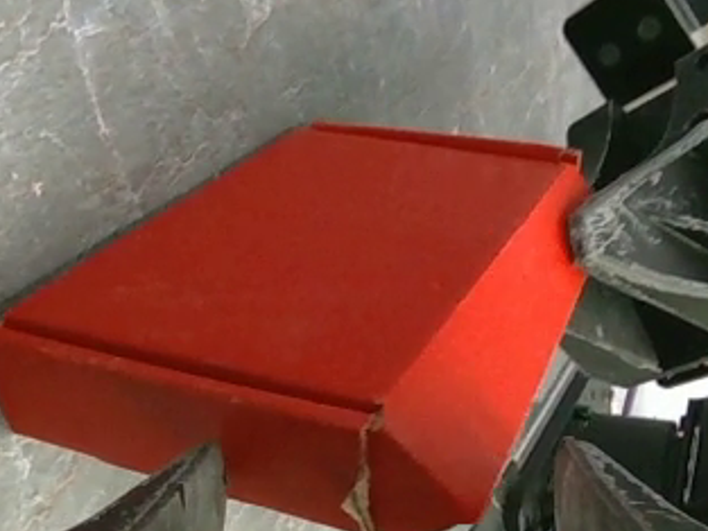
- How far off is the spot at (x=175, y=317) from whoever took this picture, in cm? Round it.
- It's 17 cm away.
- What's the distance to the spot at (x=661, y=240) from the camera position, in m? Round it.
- Roughly 0.24 m from the viewpoint.
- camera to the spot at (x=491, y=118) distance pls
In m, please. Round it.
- 0.41 m or so.
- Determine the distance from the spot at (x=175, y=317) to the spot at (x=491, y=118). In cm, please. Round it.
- approx 27 cm
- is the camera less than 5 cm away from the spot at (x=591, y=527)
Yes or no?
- No.
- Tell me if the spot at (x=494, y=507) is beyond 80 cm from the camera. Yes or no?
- No.
